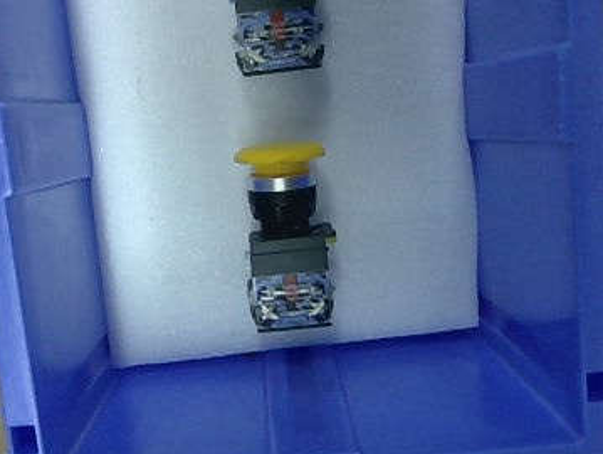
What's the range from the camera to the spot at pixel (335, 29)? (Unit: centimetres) Somewhere near 34.1 cm.
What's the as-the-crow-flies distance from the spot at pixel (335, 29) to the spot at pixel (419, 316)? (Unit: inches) My estimate is 5.3 in.
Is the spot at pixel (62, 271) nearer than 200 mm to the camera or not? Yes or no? No.
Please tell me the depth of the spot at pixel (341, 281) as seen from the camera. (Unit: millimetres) I'd say 356 mm.
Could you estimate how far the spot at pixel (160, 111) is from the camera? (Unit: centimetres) Somewhere near 34.2 cm.
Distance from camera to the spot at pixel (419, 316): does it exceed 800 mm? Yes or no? No.
